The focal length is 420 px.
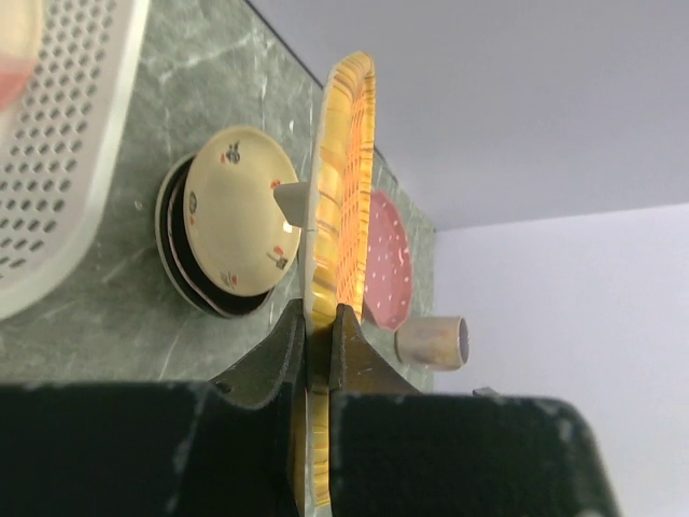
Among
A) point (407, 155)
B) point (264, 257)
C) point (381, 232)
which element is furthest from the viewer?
point (407, 155)

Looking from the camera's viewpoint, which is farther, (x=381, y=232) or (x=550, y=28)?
(x=381, y=232)

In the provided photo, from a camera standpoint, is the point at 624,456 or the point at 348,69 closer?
the point at 348,69

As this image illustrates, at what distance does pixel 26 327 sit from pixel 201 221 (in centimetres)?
14.4

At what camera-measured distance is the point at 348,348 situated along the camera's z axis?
9.9 centimetres

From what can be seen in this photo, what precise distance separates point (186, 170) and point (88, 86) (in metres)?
0.111

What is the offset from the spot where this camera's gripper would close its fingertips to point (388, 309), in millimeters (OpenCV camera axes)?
(70, 51, 453)

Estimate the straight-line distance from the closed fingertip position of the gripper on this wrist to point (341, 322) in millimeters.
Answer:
31

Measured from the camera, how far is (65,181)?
8.41 inches

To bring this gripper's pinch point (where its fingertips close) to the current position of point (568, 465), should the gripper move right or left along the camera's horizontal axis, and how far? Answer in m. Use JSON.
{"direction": "right", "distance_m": 0.022}

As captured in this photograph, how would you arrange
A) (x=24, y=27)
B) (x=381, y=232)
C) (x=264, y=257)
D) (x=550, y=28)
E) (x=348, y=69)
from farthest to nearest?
1. (x=381, y=232)
2. (x=550, y=28)
3. (x=264, y=257)
4. (x=24, y=27)
5. (x=348, y=69)

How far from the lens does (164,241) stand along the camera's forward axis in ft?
1.054

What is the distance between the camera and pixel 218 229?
0.369 metres

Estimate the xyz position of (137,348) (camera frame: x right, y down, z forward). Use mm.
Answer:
(-156, 66, 317)

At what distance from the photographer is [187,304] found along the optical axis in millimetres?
363

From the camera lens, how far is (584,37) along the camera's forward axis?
19.08 inches

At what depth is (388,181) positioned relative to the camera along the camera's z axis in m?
0.811

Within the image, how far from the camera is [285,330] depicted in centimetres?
11.1

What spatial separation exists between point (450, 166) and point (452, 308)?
0.369m

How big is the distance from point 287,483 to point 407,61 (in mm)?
580

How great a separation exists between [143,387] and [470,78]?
625mm

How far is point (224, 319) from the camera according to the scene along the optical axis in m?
0.400

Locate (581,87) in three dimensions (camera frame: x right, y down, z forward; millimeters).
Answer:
(323, -234, 563)

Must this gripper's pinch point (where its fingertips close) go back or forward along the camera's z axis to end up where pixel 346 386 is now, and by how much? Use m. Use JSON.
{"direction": "back", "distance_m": 0.073}

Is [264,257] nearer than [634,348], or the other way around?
[264,257]

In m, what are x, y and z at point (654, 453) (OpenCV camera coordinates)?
(0.571, 0.353, 0.765)

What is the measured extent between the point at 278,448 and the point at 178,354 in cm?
32.7
